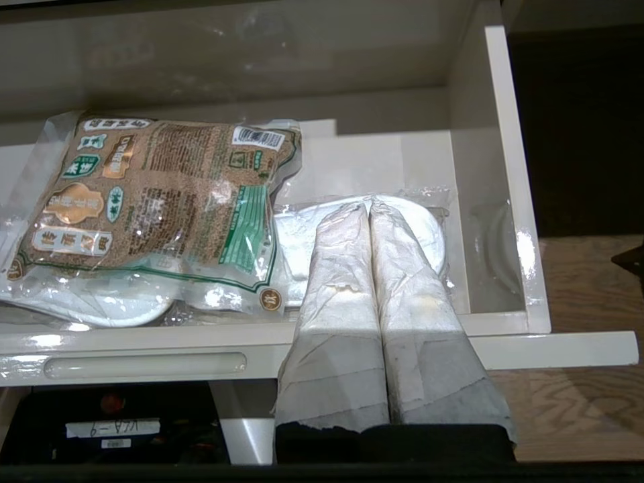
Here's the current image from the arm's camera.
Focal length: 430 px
What distance is the spot at 366,165 from the camera at?
=> ~19.8 inches
What distance is the spot at 565,407 from the camera at?
=> ~31.8 inches
What distance is the spot at 432,171 from the camera at?
=> ~19.3 inches
What distance is the spot at 398,59 from the camera at?
=> ~17.9 inches
What distance is the spot at 294,206 from the camera at?
=> ~19.0 inches
What distance is the spot at 251,279 from the camera at?
=> ~16.6 inches
Compute the depth of the spot at 452,170 in camera coordinates.
=> ~19.2 inches
